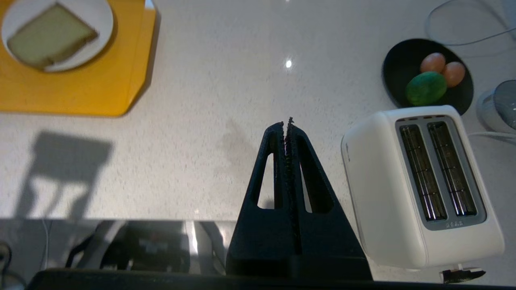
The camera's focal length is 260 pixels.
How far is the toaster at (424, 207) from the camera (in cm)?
34.3
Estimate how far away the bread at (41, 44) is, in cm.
47.3
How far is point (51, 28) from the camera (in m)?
0.497
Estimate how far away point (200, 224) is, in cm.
45.6
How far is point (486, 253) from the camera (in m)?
0.325
